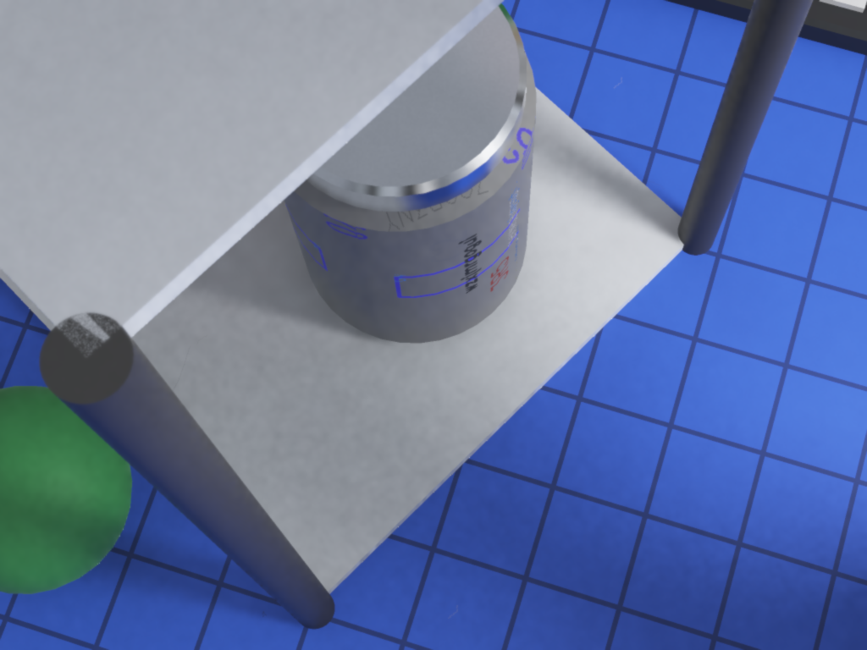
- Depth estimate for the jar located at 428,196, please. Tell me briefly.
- Depth: 41.1 centimetres.
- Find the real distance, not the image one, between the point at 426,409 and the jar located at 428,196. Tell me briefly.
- approx 13.2 centimetres
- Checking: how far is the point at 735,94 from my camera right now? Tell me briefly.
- The depth is 42.7 centimetres.
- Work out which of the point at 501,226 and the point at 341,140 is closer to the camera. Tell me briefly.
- The point at 341,140 is the nearer one.
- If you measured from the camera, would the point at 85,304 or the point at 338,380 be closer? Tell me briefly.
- That's the point at 85,304.
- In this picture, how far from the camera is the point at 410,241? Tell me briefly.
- The point at 410,241 sits about 43.2 centimetres away.
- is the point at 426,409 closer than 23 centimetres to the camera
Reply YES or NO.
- NO
